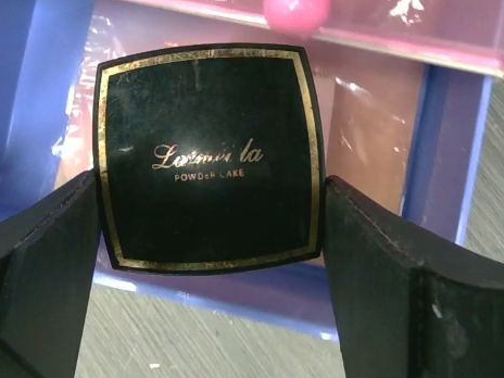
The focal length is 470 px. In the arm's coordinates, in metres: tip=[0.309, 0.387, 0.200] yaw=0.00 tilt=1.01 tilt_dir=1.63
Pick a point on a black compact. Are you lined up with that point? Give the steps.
Black compact: pixel (210, 152)
Going straight down, the gripper lands at: (209, 183)
Error right in the picture ≈ 0.002 m
Error up in the picture ≈ 0.009 m
Picture right, in the arm's axes = (cos(yaw), sin(yaw)) = (cos(0.00), sin(0.00)) = (1.000, 0.000)
Picture up, in the arm's axes = (-sin(yaw), cos(yaw)) = (0.000, 1.000)
Move = error right * picture right + error up * picture up = 0.002 * (1.000, 0.000) + 0.009 * (0.000, 1.000) = (0.002, 0.009) m
New position = tip + move = (0.309, 0.387) + (0.002, 0.009) = (0.311, 0.396) m
Distance to move = sqrt(0.002^2 + 0.009^2) = 0.009 m
Lined up (within 0.02 m)? 0.009 < 0.02, so yes
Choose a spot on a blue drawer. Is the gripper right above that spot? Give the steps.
Blue drawer: pixel (12, 23)
Going straight down, the gripper lands at: (209, 183)
Error right in the picture ≈ -0.114 m
Error up in the picture ≈ 0.086 m
Picture right, in the arm's axes = (cos(yaw), sin(yaw)) = (cos(0.00), sin(0.00)) = (1.000, 0.000)
Picture up, in the arm's axes = (-sin(yaw), cos(yaw)) = (0.000, 1.000)
Move = error right * picture right + error up * picture up = -0.114 * (1.000, 0.000) + 0.086 * (0.000, 1.000) = (-0.114, 0.086) m
New position = tip + move = (0.309, 0.387) + (-0.114, 0.086) = (0.195, 0.473) m
Distance to move = sqrt((-0.114)^2 + 0.086^2) = 0.143 m
Lined up (within 0.02 m)? 0.143 >= 0.02, so no
